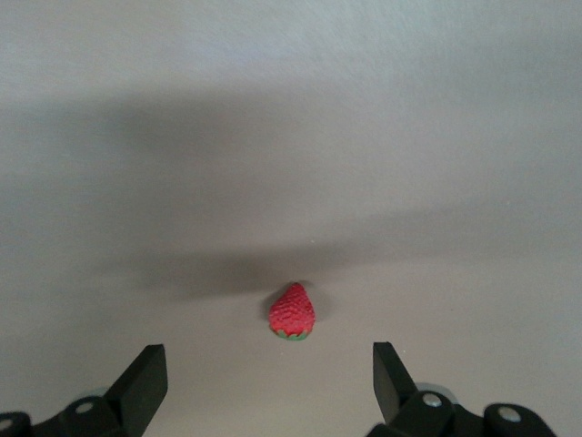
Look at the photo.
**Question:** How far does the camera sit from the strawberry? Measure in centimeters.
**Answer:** 23.8

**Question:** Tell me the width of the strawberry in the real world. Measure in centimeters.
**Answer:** 3.2

